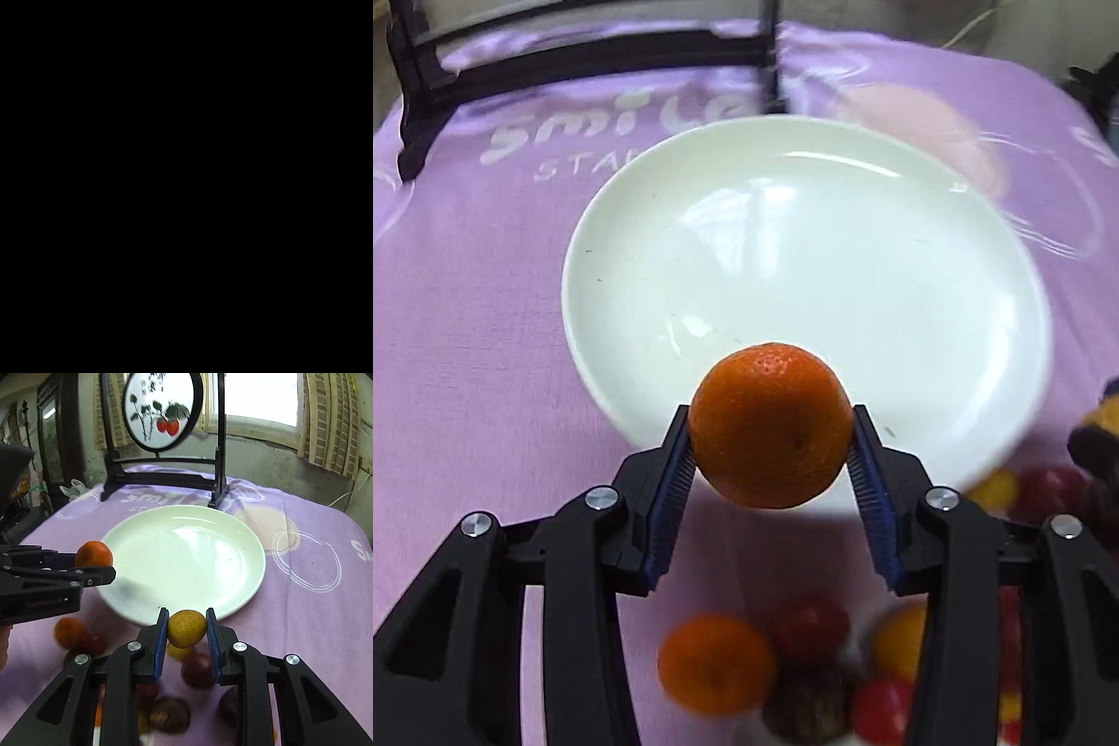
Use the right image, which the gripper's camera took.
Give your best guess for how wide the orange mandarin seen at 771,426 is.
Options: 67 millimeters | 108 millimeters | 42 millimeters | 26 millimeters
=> 42 millimeters
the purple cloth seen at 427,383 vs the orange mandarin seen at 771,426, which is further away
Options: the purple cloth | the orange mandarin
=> the purple cloth
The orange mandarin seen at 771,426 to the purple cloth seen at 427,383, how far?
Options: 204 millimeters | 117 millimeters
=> 204 millimeters
